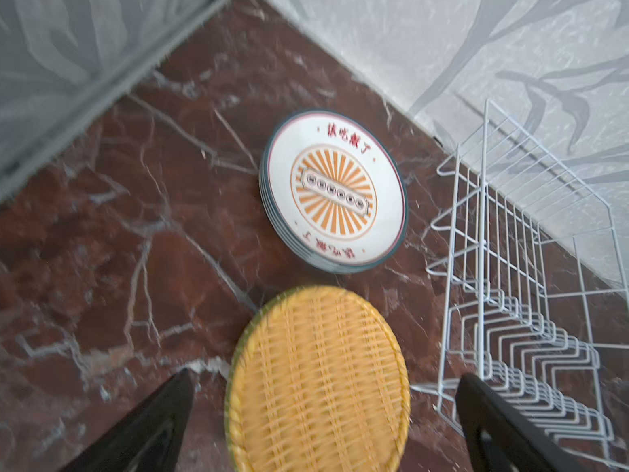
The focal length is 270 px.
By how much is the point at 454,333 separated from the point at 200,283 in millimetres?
349

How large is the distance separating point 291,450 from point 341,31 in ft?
1.840

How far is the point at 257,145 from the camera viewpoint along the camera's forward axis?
347mm

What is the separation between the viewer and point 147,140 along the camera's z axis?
0.963 feet

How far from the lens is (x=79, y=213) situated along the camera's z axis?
0.250 meters

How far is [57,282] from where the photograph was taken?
9.05 inches

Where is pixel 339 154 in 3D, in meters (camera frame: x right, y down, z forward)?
(0.035, -0.104, 0.368)

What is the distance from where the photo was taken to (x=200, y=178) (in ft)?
0.996

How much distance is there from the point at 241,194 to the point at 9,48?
0.228m

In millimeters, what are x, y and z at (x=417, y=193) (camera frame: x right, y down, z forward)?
(172, -66, 449)

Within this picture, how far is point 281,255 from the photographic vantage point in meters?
0.317

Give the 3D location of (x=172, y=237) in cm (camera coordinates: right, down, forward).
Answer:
(-14.0, 0.1, 27.5)

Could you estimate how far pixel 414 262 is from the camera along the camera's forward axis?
0.400 m

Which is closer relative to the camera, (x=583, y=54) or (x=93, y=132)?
(x=93, y=132)

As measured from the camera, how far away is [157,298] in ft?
0.835

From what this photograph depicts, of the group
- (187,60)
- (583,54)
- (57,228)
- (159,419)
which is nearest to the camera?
(159,419)

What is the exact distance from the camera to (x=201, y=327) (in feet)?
0.862

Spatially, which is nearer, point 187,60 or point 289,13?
point 187,60

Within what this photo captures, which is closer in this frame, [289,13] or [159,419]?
[159,419]

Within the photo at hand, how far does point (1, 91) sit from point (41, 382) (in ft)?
0.821

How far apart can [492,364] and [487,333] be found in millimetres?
42

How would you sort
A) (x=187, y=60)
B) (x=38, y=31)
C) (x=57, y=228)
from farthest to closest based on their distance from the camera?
(x=187, y=60) → (x=38, y=31) → (x=57, y=228)

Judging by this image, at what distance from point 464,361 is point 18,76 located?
596 mm
